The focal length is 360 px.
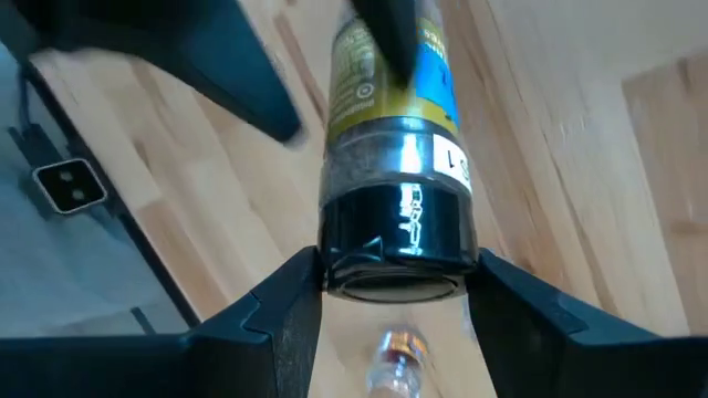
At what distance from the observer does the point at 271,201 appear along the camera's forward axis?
0.295 m

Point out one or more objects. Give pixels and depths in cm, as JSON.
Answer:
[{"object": "yellow-labelled spice jar", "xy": [394, 144], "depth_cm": 9.3}]

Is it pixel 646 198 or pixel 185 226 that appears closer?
pixel 646 198

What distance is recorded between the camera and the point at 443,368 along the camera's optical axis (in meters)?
0.302

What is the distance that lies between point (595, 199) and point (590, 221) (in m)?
0.015

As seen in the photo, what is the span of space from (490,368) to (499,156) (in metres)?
0.167

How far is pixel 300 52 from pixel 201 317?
290mm

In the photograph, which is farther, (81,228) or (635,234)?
(81,228)

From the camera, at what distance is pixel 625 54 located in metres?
0.189

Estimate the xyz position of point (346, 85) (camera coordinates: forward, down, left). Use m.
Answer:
(0.111, -0.036, 0.004)

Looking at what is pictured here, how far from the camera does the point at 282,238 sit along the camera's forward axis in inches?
11.98

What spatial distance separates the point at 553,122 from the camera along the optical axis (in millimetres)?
211

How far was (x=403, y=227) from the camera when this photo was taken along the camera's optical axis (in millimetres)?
83

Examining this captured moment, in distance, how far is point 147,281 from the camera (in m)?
0.378

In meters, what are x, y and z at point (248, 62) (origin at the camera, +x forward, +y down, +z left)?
(0.129, -0.050, 0.041)

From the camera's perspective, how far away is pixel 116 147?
1.069 ft

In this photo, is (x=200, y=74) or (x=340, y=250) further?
(x=200, y=74)

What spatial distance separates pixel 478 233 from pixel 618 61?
12.8 centimetres
